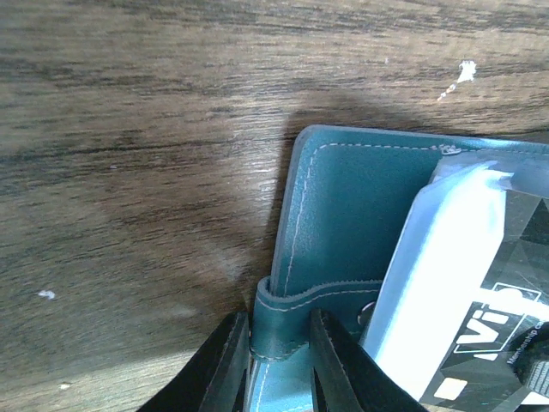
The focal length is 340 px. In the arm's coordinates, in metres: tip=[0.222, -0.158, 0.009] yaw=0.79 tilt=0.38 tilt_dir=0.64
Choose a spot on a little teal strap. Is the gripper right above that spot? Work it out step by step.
Little teal strap: pixel (279, 322)
Going straight down, the gripper lands at: (280, 331)
Offset right in the image ≈ -0.001 m
Offset up in the image ≈ 0.008 m
Image right, in the arm's axes = (cos(yaw), sin(yaw)) = (cos(0.79), sin(0.79)) = (0.704, 0.710)
Image up, in the arm's axes = (-sin(yaw), cos(yaw)) = (-0.710, 0.704)
Move = offset right · image right + offset up · image up = -0.001 · (0.704, 0.710) + 0.008 · (-0.710, 0.704) = (-0.006, 0.005) m
Target = tip + move = (0.222, -0.158) + (-0.006, 0.005) = (0.216, -0.153) m
Distance to move = √((-0.006)² + 0.005²) = 0.008 m
Lined up (within 0.02 m)? 0.008 < 0.02, so yes
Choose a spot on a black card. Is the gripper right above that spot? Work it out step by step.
Black card: pixel (502, 343)
Going straight down, the gripper lands at: (280, 331)
Offset right in the image ≈ 0.073 m
Offset up in the image ≈ -0.018 m
Image right, in the arm's axes = (cos(yaw), sin(yaw)) = (cos(0.79), sin(0.79)) = (0.704, 0.710)
Image up, in the arm's axes = (-sin(yaw), cos(yaw)) = (-0.710, 0.704)
Move = offset right · image right + offset up · image up = 0.073 · (0.704, 0.710) + (-0.018) · (-0.710, 0.704) = (0.064, 0.039) m
Target = tip + move = (0.222, -0.158) + (0.064, 0.039) = (0.286, -0.119) m
Distance to move = √(0.064² + 0.039²) = 0.075 m
Lined up (within 0.02 m)? 0.075 ≥ 0.02, so no
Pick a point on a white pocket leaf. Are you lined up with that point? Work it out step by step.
White pocket leaf: pixel (446, 257)
Going straight down, the gripper lands at: (280, 331)
Offset right in the image ≈ 0.038 m
Offset up in the image ≈ 0.026 m
Image right, in the arm's axes = (cos(yaw), sin(yaw)) = (cos(0.79), sin(0.79)) = (0.704, 0.710)
Image up, in the arm's axes = (-sin(yaw), cos(yaw)) = (-0.710, 0.704)
Move = offset right · image right + offset up · image up = 0.038 · (0.704, 0.710) + 0.026 · (-0.710, 0.704) = (0.008, 0.045) m
Target = tip + move = (0.222, -0.158) + (0.008, 0.045) = (0.230, -0.113) m
Distance to move = √(0.008² + 0.045²) = 0.046 m
Lined up (within 0.02 m)? 0.046 ≥ 0.02, so no
